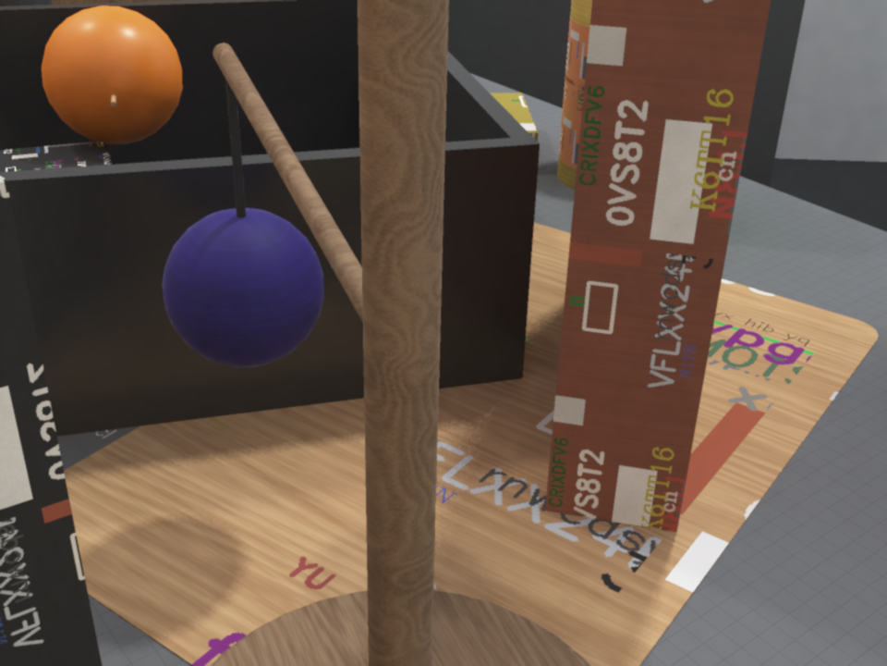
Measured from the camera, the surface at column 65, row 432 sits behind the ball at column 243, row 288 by 11 centimeters.
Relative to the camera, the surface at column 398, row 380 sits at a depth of 23 centimeters.
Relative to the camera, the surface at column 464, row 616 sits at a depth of 35 centimeters.
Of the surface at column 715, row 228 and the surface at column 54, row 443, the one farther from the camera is the surface at column 715, row 228.
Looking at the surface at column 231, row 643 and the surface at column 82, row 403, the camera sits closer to the surface at column 231, row 643.
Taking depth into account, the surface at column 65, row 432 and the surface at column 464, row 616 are 21 centimeters apart.
